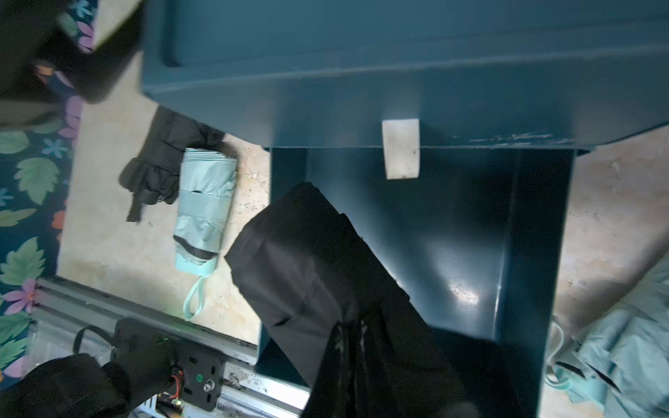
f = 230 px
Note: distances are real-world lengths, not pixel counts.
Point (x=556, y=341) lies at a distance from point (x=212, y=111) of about 343mm.
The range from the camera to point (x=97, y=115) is 421mm.
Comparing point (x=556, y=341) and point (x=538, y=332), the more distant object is point (x=556, y=341).
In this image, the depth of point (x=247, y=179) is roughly 333mm.
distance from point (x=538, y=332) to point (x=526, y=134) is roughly 126mm
